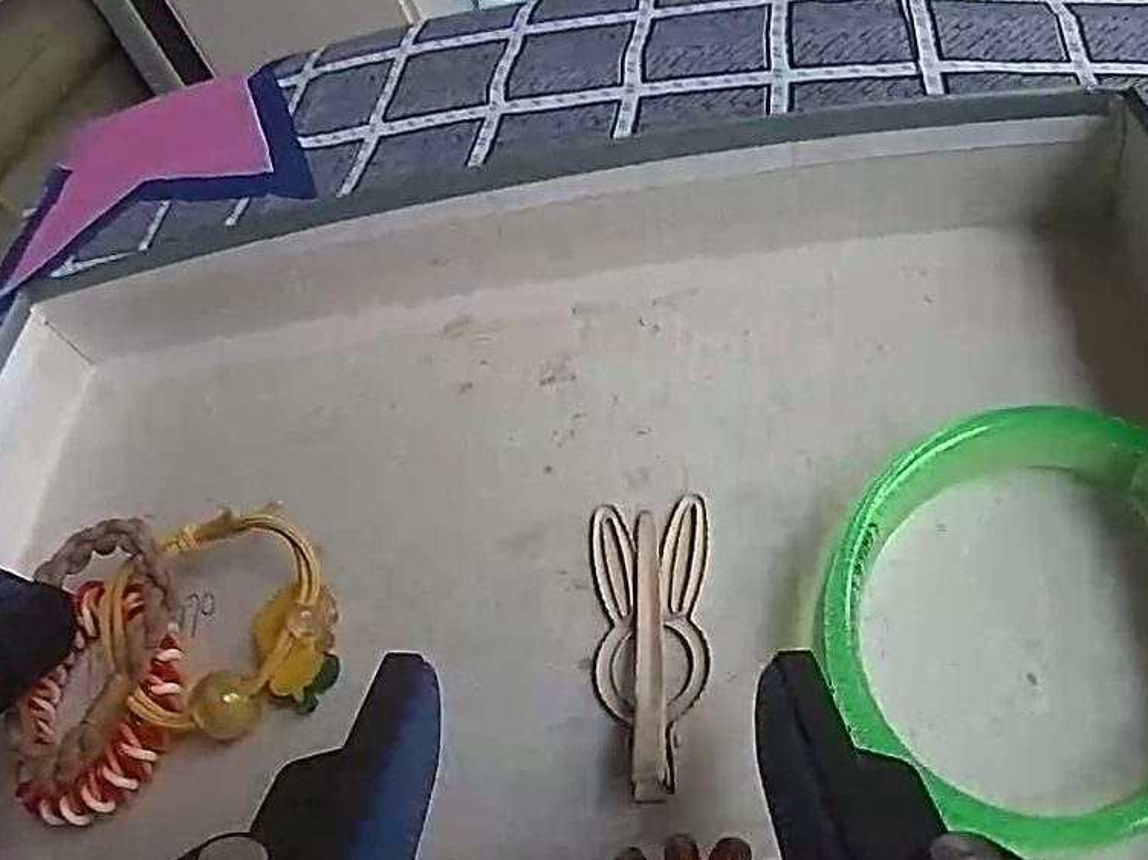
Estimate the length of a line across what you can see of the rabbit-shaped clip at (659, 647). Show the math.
True size ≈ 1.9 cm
Edges: (599, 649), (709, 647)
Size in the image = √((709 - 599)² + (649 - 647)²) = 110 px
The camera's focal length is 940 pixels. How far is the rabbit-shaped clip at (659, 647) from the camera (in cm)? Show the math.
Distance from the camera = focal length × true size / size in the image = 940 × 1.9 / 110 = 16.2 cm
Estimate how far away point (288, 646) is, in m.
0.169
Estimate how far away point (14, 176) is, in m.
0.781
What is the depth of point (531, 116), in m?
0.263
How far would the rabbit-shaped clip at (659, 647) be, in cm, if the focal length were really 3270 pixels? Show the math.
Distance from the camera = focal length × true size / size in the image = 3270 × 1.9 / 110 = 56.5 cm
